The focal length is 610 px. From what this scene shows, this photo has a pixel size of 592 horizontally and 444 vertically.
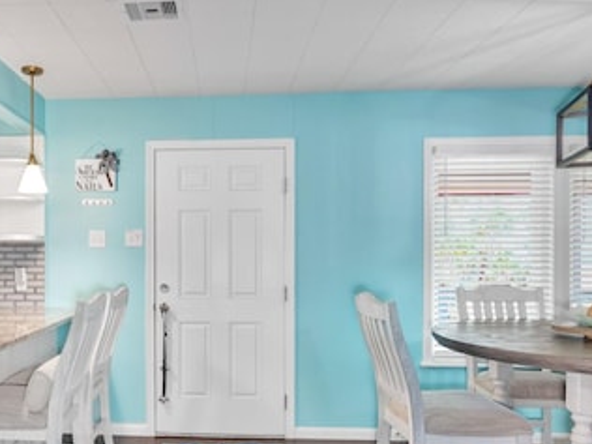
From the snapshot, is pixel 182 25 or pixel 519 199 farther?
pixel 519 199

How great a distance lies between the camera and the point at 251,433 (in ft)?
13.3

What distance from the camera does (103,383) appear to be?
330cm

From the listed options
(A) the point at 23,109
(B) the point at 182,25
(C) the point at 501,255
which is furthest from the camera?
(C) the point at 501,255

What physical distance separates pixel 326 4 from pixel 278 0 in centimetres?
22

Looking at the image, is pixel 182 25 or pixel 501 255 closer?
pixel 182 25

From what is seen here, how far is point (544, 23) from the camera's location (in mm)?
3213

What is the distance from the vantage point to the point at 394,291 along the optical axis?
165 inches

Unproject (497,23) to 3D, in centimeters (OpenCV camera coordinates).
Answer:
(91, -93, 318)

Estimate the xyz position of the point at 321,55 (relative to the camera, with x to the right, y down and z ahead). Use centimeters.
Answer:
(11, -90, 346)

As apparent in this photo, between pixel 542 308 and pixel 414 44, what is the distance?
1580 mm

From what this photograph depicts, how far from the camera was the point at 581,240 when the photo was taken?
4.34 meters

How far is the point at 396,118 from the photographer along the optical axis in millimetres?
4262

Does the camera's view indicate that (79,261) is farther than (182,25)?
Yes

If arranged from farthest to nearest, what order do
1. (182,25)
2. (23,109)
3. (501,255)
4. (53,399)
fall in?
1. (501,255)
2. (23,109)
3. (182,25)
4. (53,399)

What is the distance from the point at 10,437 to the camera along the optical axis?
2.19 metres

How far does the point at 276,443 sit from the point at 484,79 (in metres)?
2.63

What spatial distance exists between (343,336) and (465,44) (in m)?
1.90

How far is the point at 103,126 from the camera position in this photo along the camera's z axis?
4.06 metres

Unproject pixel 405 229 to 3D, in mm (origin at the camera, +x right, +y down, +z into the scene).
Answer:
(690, 59, 4231)

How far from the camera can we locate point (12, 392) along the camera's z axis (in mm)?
2441

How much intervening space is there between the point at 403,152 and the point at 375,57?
2.87 feet

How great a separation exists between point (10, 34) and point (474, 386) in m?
2.97
